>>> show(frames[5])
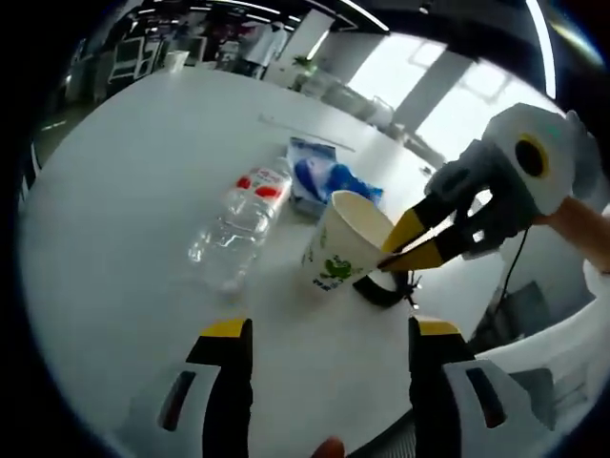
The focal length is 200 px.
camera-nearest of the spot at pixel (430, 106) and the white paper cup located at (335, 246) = the white paper cup located at (335, 246)
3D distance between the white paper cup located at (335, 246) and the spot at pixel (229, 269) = 3.2 inches
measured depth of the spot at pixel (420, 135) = 94.0 inches
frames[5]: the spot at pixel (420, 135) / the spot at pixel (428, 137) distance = 5.0 inches
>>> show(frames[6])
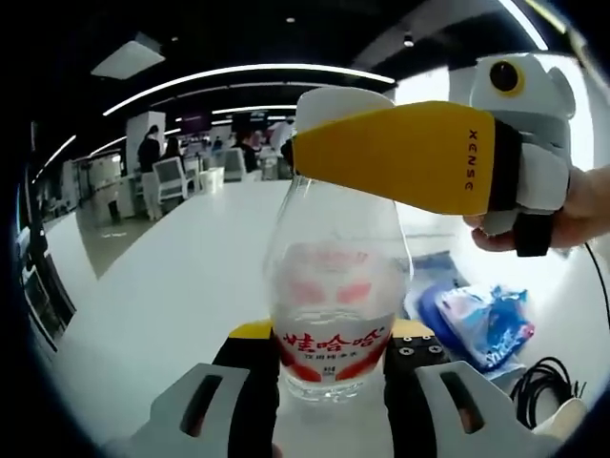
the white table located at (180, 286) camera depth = 8.3 inches
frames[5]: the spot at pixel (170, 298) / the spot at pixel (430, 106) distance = 127.9 inches
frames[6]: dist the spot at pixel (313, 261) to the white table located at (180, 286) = 9.5 inches
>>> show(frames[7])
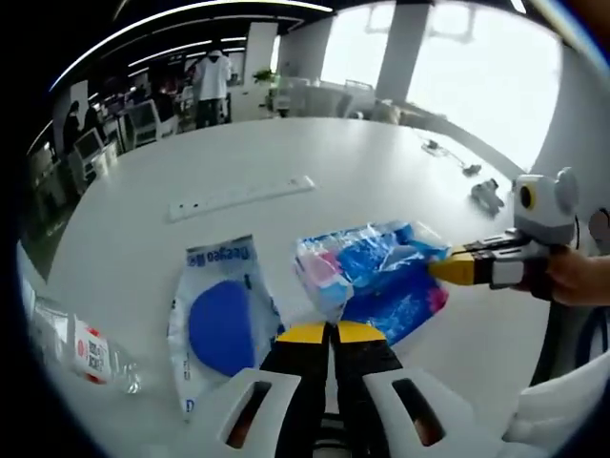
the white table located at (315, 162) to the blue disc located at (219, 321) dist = 16.6 inches
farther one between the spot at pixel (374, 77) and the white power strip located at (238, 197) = the spot at pixel (374, 77)
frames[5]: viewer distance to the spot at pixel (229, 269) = 5.4 inches
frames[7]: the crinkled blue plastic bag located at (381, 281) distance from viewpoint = 5.9 inches
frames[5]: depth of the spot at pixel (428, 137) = 90.6 inches
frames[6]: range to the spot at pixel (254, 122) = 105.7 inches
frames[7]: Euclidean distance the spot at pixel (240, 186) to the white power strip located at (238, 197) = 1.4 inches
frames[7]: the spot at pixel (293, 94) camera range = 44.6 inches
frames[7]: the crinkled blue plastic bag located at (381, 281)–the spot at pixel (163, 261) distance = 11.4 inches
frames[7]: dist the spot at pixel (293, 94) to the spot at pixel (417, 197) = 46.9 inches
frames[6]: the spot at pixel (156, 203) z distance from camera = 83.0 inches
